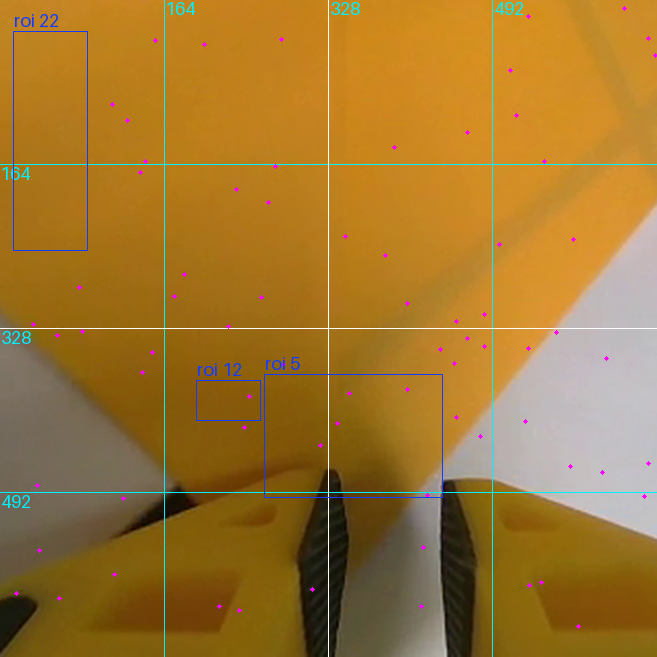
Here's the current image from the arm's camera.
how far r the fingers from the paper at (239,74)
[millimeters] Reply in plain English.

The distance separating the paper at (239,74) from the fingertips is 54 mm.

